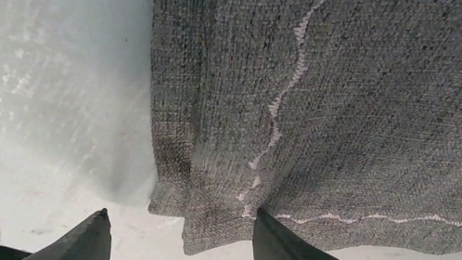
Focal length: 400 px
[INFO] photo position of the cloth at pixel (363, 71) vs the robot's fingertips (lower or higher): higher
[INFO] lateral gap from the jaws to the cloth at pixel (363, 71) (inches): 1.8 to the right
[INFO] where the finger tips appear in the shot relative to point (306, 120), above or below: below
